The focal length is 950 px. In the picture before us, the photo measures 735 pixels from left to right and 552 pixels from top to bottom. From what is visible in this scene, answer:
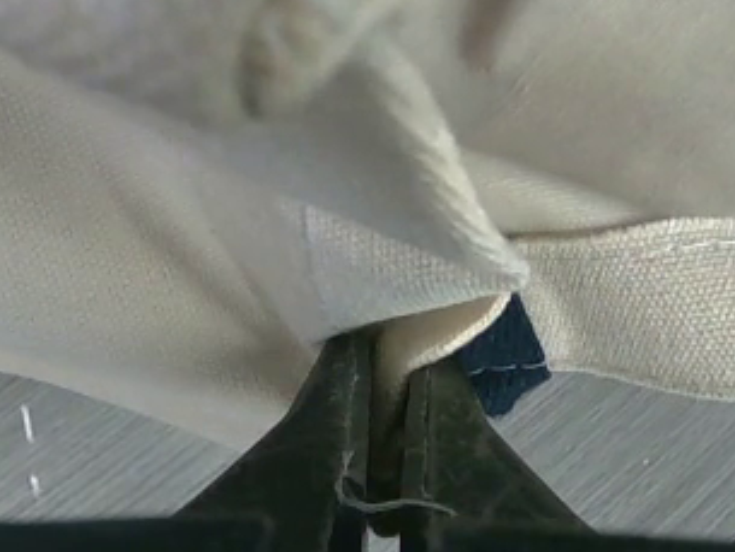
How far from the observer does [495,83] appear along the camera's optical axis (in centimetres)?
18.7

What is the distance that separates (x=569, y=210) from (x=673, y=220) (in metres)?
0.014

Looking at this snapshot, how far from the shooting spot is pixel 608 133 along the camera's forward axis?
0.178m

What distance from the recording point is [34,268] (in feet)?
0.517

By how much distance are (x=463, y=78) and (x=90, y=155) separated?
0.254 ft

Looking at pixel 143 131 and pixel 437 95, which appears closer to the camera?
pixel 143 131

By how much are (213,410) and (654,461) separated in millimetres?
218

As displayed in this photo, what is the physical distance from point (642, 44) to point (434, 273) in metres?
0.080

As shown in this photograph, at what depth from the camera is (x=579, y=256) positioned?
0.436ft

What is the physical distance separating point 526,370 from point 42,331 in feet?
0.270

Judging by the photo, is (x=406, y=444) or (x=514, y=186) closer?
(x=406, y=444)

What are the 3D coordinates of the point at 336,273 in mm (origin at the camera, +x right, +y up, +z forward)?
(-4, 0, 128)

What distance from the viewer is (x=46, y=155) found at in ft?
0.494

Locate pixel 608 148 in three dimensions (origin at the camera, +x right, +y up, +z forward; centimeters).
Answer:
(4.6, 2.4, 17.7)

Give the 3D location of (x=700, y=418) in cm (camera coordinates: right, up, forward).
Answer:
(12.2, -5.2, 34.4)

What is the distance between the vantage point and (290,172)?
12.7 centimetres

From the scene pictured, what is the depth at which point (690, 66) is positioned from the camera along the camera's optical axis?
0.174 metres

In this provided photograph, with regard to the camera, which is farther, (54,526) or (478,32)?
(478,32)

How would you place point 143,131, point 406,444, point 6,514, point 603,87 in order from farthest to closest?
point 6,514 → point 603,87 → point 143,131 → point 406,444

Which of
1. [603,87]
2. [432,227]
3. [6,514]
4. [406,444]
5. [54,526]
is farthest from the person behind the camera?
[6,514]

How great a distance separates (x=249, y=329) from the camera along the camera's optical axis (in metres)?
0.156

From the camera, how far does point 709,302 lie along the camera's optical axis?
131mm
